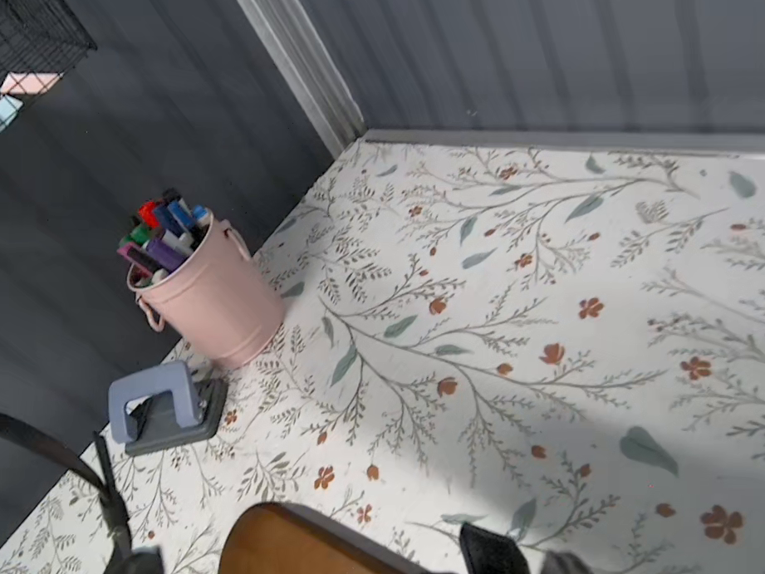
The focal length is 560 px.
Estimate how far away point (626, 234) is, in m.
0.401
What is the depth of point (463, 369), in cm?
39.5
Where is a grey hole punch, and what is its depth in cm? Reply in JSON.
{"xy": [178, 411], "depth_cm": 47.7}
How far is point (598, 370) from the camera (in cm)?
34.5
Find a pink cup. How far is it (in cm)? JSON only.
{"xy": [218, 301], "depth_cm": 48.8}
